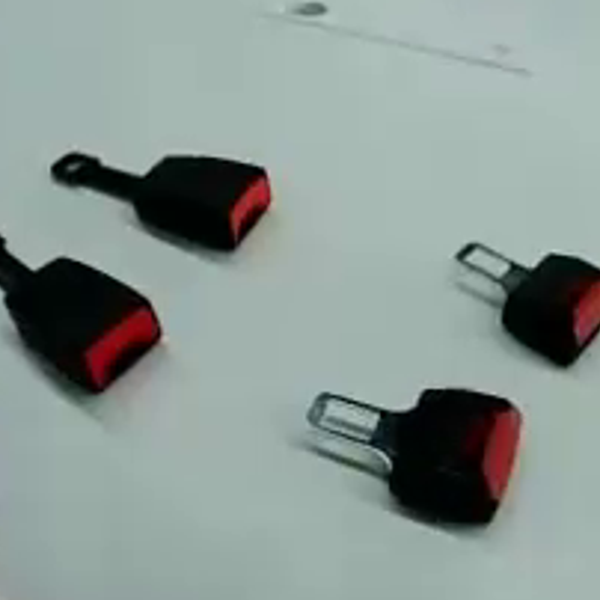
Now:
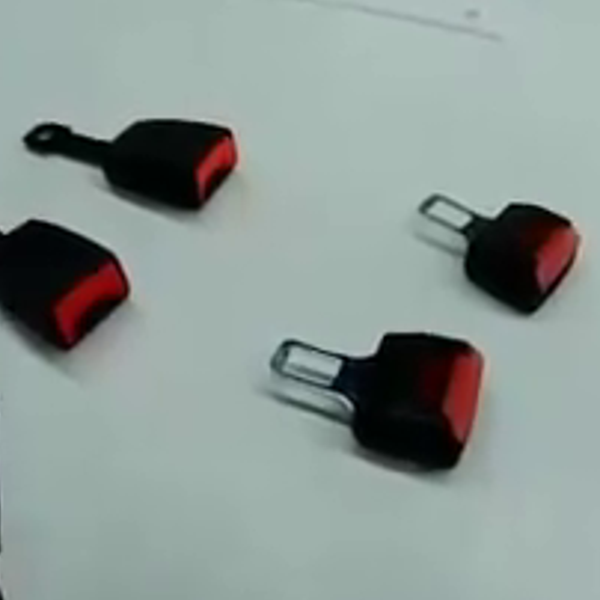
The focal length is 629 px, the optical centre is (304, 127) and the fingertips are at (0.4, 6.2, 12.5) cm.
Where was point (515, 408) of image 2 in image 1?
[550, 461]
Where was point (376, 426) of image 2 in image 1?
[414, 482]
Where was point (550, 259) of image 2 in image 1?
[588, 314]
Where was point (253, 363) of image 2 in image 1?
[290, 415]
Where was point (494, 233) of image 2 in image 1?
[532, 284]
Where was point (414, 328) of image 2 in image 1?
[453, 383]
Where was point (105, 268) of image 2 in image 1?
[137, 313]
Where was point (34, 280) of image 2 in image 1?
[63, 322]
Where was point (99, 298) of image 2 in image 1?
[131, 342]
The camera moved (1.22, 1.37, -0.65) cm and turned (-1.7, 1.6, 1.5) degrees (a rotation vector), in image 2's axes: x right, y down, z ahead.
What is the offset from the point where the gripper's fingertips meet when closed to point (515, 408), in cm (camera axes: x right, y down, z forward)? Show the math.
In image 1: (550, 461)
Lens distortion: too large to triangulate
Estimated depth ≈ 25.2 cm
Right of the camera ≈ 9.5 cm
Down from the camera ≈ 12.7 cm
From the fingertips = (right, down, depth) − fingertips = (9.5, 12.7, 25.2) − (0.4, 6.2, 12.5) = (9.1, 6.5, 12.7) cm
Between the fingers? no
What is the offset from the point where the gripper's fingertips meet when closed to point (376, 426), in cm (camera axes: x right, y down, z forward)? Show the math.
In image 1: (414, 482)
Lens distortion: too large to triangulate
Estimated depth ≈ 23.4 cm
Right of the camera ≈ 2.9 cm
Down from the camera ≈ 12.2 cm
From the fingertips = (right, down, depth) − fingertips = (2.9, 12.2, 23.4) − (0.4, 6.2, 12.5) = (2.5, 6.0, 10.9) cm
Between the fingers? no
